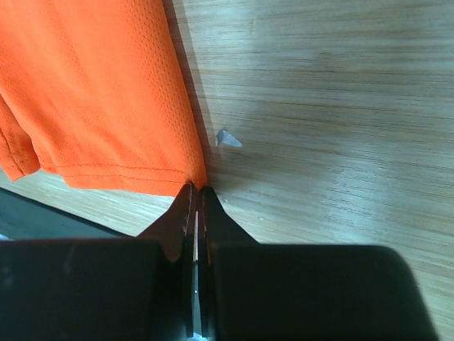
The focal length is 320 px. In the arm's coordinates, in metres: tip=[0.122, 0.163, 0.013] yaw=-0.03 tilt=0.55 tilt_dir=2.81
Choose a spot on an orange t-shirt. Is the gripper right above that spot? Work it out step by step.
Orange t-shirt: pixel (61, 79)
Going straight down, the gripper lands at: (202, 186)
Offset right in the image ≈ -0.069 m
Offset up in the image ≈ 0.042 m
Image right, in the arm's axes = (cos(yaw), sin(yaw)) = (cos(-0.03), sin(-0.03)) = (1.000, -0.030)
Image up, in the arm's axes = (-sin(yaw), cos(yaw)) = (0.030, 1.000)
Move = offset right · image right + offset up · image up = -0.069 · (1.000, -0.030) + 0.042 · (0.030, 1.000) = (-0.068, 0.044) m
New position = tip + move = (0.122, 0.163) + (-0.068, 0.044) = (0.054, 0.207) m
Distance to move = √((-0.068)² + 0.044²) = 0.081 m
Lined up (within 0.02 m)? 0.081 ≥ 0.02, so no
